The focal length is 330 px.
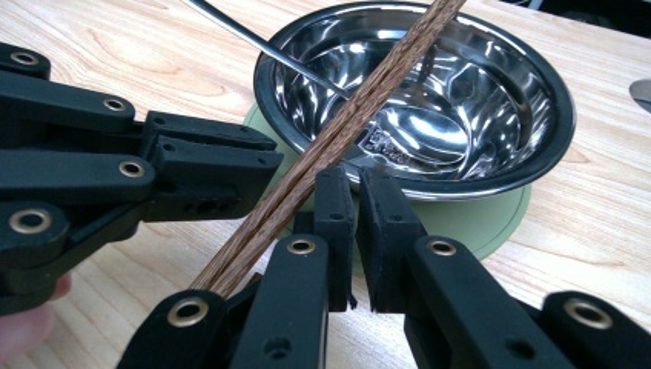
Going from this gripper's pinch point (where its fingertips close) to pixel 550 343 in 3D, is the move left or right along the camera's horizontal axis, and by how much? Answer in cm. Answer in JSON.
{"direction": "right", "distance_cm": 2.1}

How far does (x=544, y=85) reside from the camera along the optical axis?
150mm

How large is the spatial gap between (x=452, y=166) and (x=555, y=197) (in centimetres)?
5.6

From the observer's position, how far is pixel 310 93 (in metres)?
0.171

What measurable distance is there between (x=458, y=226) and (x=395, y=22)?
0.119m

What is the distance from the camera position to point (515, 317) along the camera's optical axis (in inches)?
1.92

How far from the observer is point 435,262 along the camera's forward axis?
61 millimetres

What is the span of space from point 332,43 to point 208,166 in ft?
0.429

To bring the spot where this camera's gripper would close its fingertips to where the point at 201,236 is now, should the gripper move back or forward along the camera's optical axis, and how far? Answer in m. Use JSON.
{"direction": "forward", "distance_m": 0.043}

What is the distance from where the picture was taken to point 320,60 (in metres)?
0.183

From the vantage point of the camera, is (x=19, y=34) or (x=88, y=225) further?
(x=19, y=34)

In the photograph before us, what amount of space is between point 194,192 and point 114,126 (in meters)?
0.026

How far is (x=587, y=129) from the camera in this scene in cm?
20.6

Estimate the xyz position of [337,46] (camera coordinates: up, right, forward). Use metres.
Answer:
(0.077, 0.007, 0.188)

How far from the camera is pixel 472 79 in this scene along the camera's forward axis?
181 mm

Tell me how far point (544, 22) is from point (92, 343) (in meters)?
0.379

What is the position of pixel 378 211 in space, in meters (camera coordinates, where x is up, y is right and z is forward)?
(-0.006, 0.012, 0.075)

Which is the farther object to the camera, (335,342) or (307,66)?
(307,66)

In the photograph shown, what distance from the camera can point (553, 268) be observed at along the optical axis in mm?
150

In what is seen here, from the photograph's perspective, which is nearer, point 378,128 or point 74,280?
point 74,280

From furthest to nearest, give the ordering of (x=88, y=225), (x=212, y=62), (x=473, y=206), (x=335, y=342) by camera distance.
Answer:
(x=212, y=62) → (x=473, y=206) → (x=335, y=342) → (x=88, y=225)

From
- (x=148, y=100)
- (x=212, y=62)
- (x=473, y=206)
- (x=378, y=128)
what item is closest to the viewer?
(x=473, y=206)

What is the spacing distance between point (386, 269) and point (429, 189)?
0.156ft

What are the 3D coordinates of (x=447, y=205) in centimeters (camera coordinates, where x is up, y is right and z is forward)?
(-1.0, 6.0, 16.4)

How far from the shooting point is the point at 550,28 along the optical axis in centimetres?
28.1

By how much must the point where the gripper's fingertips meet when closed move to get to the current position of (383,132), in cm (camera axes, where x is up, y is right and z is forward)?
(3.5, 2.3, 7.3)

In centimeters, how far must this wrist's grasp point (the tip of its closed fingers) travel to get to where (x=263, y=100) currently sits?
5.8
